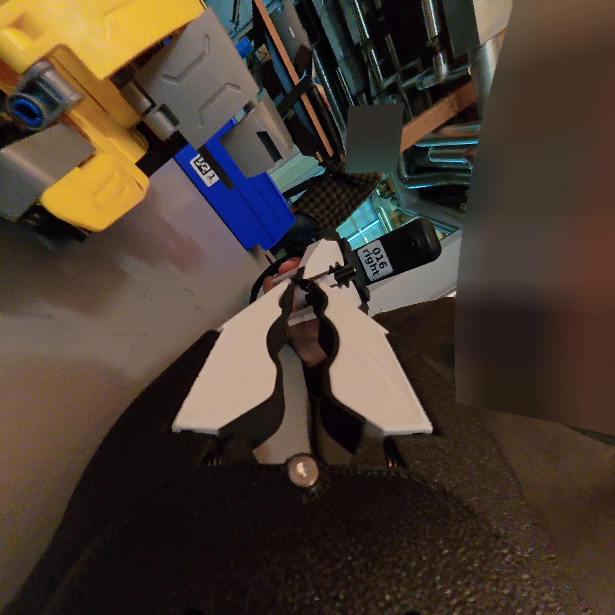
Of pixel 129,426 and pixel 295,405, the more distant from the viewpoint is pixel 295,405.
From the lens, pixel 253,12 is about 49.0 inches away.
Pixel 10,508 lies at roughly 2.8 inches from the camera.
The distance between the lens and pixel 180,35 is 3.1 inches.
